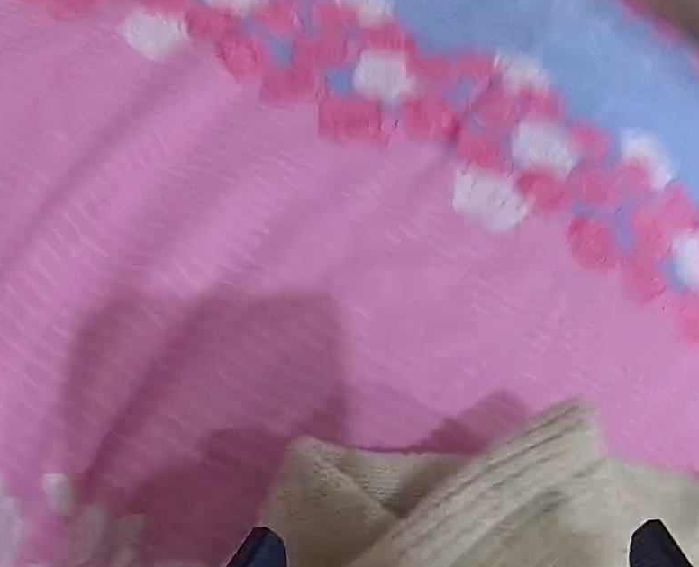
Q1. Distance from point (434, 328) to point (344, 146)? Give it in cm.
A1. Looks like 8.9 cm.

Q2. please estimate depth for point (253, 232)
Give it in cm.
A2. Point (253, 232) sits about 20.4 cm away.

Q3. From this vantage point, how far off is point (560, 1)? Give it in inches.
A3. Looks like 14.0 in.

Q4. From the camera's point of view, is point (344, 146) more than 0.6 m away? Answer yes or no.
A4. No

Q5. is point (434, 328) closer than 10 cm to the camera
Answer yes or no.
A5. No

